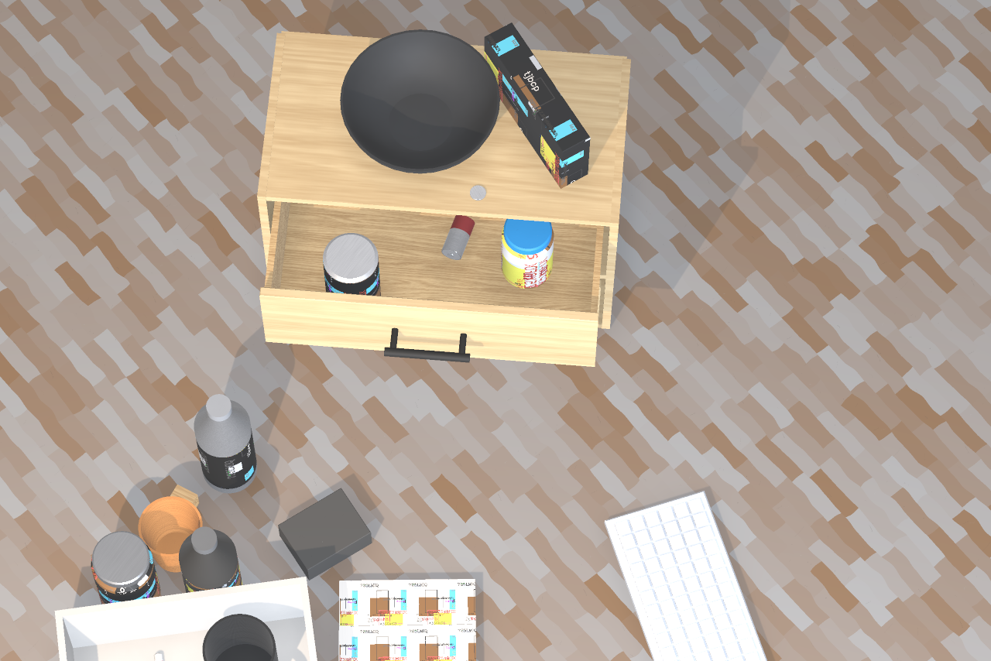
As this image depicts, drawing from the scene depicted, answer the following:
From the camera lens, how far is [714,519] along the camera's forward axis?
4.265 metres

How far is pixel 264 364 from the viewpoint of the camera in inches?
171.68

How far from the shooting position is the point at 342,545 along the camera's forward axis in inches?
166.22

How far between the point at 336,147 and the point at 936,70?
0.872m

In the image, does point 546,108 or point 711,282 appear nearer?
point 546,108

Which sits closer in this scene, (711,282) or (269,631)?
(269,631)

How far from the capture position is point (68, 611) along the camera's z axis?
13.451 feet

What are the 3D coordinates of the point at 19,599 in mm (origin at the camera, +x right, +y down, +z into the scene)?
(-582, 329, 4233)

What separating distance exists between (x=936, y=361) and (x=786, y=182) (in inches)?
12.22

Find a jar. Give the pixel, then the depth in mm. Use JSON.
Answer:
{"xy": [124, 569], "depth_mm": 4105}

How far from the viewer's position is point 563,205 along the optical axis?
161.81 inches

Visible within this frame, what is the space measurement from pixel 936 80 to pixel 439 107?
2.446ft

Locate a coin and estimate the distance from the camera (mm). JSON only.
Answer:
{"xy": [478, 193], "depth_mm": 4114}

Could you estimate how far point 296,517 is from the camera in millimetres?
4236

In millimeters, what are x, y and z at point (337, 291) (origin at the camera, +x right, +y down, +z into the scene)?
(-189, -47, 4131)

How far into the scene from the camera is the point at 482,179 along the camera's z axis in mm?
4124

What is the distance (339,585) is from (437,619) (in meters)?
0.128

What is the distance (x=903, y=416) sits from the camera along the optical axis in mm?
4336
